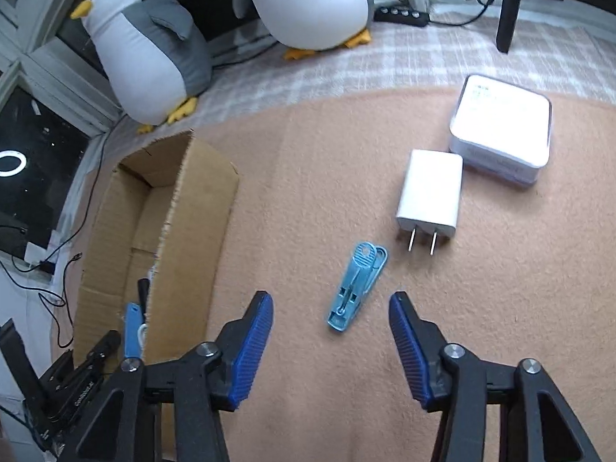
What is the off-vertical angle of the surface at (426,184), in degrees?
89
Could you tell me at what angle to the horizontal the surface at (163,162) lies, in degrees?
83
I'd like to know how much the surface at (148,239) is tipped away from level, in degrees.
0
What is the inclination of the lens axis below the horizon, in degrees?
59
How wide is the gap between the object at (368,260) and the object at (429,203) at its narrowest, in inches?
0.6
